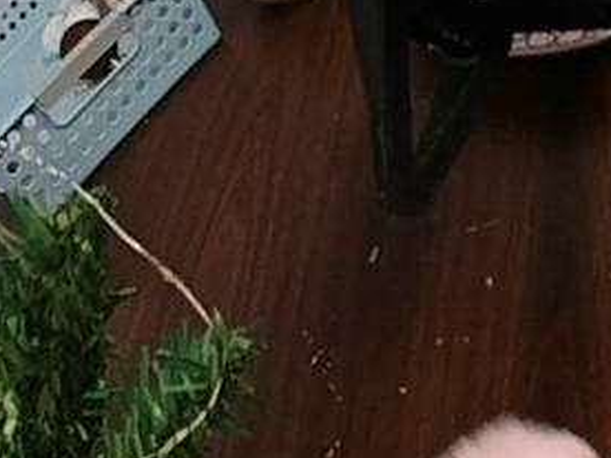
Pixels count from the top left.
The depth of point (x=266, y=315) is fifteen inches.
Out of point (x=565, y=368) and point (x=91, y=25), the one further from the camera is point (x=91, y=25).
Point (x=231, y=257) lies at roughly seventeen inches from the camera.
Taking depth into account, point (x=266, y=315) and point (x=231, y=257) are two inches apart.
